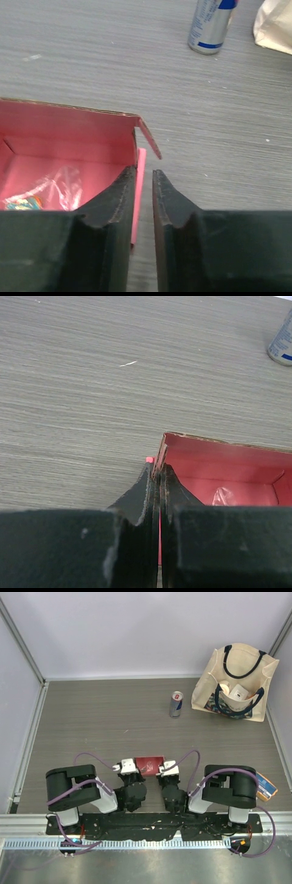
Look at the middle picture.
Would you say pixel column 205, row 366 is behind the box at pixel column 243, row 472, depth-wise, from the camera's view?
Yes
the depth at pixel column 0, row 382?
10.2 inches
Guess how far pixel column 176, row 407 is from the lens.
10.6 inches
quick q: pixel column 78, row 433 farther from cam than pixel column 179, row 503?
Yes
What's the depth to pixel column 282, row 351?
13.2 inches
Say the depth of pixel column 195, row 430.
10.0 inches
